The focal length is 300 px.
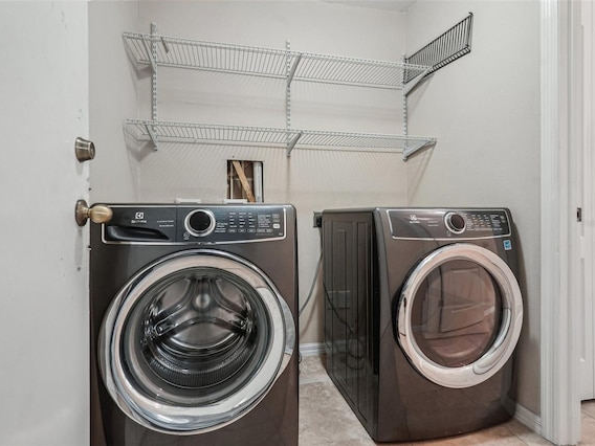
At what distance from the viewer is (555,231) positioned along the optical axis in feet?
4.08

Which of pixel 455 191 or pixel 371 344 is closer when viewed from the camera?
pixel 371 344

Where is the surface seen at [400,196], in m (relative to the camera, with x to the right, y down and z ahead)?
(0.75, -0.20, 2.27)

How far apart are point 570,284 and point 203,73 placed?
7.02 ft

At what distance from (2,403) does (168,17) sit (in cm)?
211

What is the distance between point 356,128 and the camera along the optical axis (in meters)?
2.18

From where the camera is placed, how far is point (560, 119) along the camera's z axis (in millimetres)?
1236

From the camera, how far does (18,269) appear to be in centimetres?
45

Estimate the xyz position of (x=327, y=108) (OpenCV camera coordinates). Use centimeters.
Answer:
(20, -80, 212)

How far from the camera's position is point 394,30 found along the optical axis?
7.33ft

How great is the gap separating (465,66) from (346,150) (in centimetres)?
81

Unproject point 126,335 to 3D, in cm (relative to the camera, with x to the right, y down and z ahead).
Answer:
(-55, 36, 94)

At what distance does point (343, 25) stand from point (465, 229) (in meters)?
1.68

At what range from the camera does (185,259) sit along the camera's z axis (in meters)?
0.95

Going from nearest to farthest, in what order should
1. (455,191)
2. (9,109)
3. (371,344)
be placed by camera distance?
(9,109), (371,344), (455,191)

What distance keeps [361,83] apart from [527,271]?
5.08 feet

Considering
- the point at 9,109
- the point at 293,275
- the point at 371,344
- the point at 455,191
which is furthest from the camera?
the point at 455,191

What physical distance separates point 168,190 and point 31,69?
142 centimetres

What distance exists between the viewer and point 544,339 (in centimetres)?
128

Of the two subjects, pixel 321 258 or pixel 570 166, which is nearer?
pixel 570 166

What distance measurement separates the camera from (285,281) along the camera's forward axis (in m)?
1.05

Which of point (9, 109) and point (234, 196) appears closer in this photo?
point (9, 109)

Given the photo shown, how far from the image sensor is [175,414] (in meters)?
0.93
